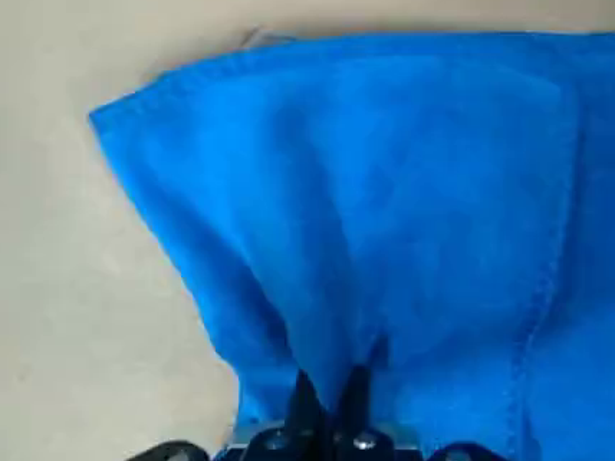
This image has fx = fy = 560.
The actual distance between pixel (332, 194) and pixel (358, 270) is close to 2.1 cm.
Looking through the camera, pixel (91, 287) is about 17.6 cm away.
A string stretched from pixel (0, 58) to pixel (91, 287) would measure 7.0 cm.
